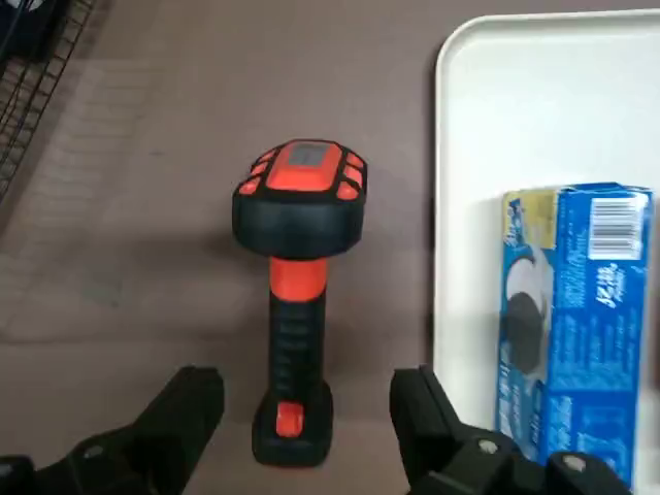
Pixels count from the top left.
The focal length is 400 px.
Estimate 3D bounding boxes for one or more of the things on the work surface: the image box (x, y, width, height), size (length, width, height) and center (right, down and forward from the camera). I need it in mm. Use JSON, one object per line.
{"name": "red black barcode scanner", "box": [232, 139, 135, 327], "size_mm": [184, 63, 95], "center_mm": [-18, 28, 238]}

